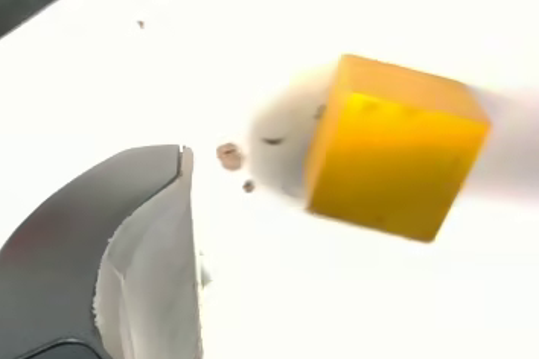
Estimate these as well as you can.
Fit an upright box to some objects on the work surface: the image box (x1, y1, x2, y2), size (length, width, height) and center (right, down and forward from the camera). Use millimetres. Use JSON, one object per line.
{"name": "yellow cube", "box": [305, 55, 490, 242], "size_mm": [40, 40, 43], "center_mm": [34, -13, 192]}

